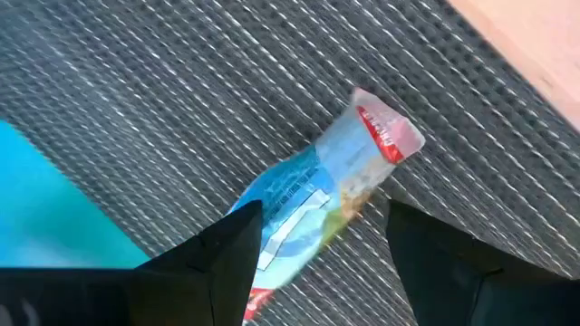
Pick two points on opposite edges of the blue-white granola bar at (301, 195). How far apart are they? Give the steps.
Real span ~ 3.8 cm
Edges: (272, 167), (338, 231)
Span in the image = sqrt((338 - 272)**2 + (231 - 167)**2) = 92 px
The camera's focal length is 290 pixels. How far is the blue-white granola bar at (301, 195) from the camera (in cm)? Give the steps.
Depth = focal length * real span / span in the image = 290 * 3.8 / 92 = 12.0 cm
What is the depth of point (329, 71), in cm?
12.2
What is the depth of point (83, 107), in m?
0.165
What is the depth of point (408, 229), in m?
0.091
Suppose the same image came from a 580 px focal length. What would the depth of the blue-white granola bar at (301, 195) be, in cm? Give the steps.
Depth = focal length * real span / span in the image = 580 * 3.8 / 92 = 24.0 cm
